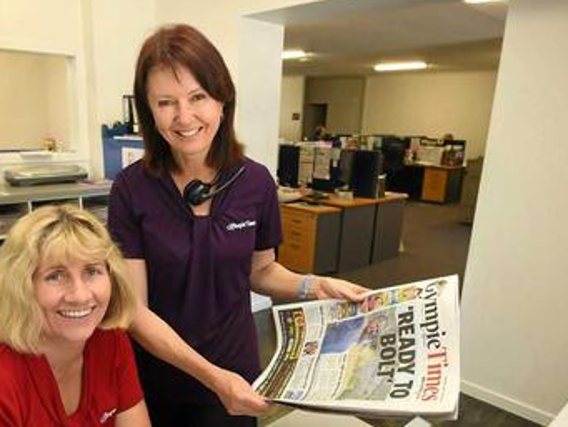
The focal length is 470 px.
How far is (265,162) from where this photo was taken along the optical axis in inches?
140

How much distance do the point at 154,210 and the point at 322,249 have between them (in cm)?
346

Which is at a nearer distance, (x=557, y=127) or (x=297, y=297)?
(x=297, y=297)

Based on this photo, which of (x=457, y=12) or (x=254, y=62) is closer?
(x=254, y=62)

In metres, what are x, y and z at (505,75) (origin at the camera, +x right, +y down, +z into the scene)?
(1.08, -0.67, 2.54)

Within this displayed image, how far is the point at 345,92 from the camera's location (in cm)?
1179

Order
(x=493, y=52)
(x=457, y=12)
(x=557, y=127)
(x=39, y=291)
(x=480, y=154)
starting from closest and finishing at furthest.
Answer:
1. (x=39, y=291)
2. (x=557, y=127)
3. (x=457, y=12)
4. (x=493, y=52)
5. (x=480, y=154)

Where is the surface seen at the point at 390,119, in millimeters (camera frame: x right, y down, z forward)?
(2340, -2087, 11222)

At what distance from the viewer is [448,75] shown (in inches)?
409

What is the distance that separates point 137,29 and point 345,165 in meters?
2.53

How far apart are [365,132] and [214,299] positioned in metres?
10.8

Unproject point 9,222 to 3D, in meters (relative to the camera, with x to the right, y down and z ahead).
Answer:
(-1.67, 0.06, 2.72)

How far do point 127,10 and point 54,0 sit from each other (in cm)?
49

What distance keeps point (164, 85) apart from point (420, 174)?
911cm

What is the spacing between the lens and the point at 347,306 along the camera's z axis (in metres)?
1.09

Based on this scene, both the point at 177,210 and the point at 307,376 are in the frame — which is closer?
the point at 307,376

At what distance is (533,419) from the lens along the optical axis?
2.59 m

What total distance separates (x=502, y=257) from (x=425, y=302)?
1.89m

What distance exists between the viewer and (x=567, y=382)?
2502mm

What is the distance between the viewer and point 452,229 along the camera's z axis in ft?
23.4

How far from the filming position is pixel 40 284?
85cm

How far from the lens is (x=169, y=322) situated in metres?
1.15

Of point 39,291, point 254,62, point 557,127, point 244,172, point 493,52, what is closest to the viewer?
point 39,291
